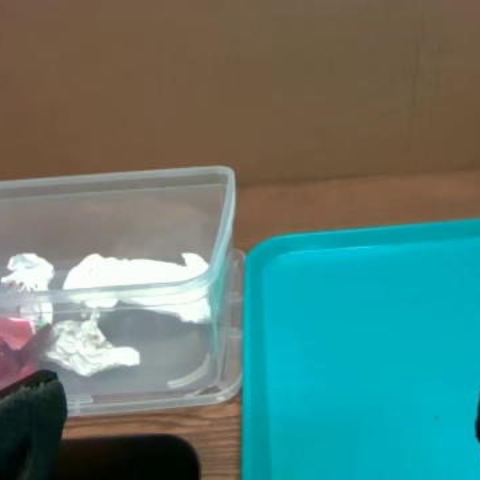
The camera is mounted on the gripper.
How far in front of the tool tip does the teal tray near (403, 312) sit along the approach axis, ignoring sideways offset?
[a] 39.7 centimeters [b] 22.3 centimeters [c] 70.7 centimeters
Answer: b
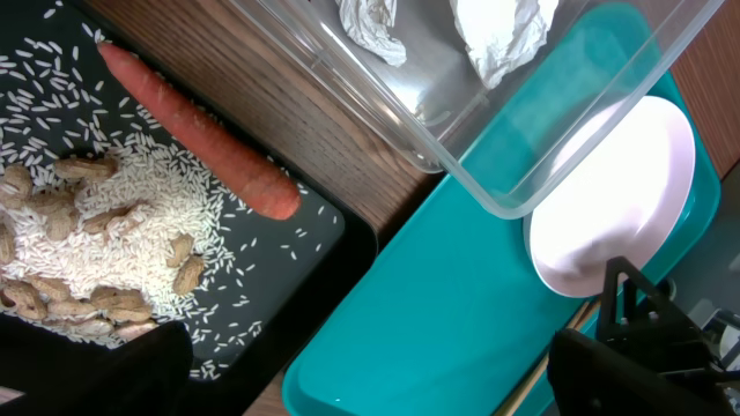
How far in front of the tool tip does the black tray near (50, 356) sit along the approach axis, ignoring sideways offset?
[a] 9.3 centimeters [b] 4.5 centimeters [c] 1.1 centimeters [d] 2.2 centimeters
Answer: a
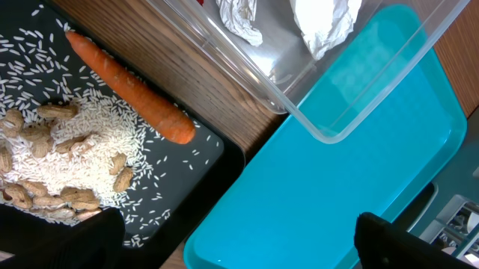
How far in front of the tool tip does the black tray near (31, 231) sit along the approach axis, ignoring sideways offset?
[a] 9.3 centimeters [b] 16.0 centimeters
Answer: a
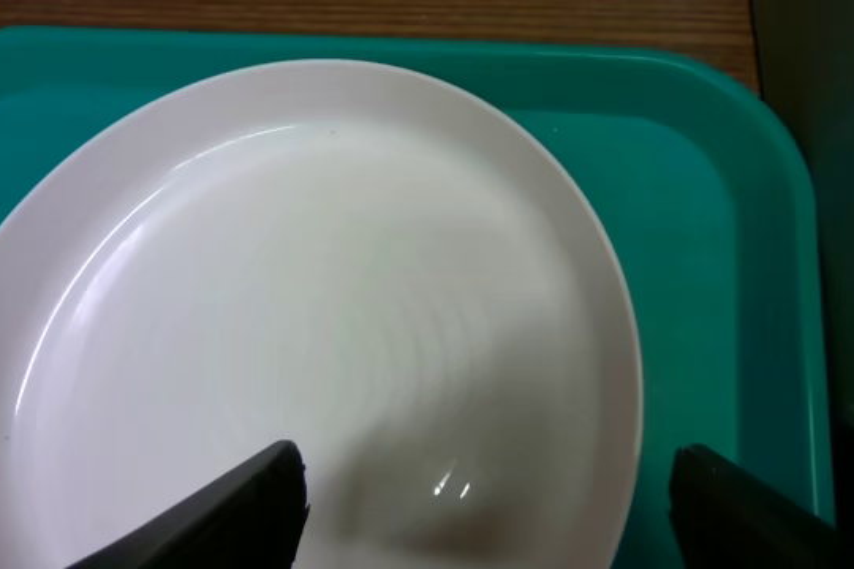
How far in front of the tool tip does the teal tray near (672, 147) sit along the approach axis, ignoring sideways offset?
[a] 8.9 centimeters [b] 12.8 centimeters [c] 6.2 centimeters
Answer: a
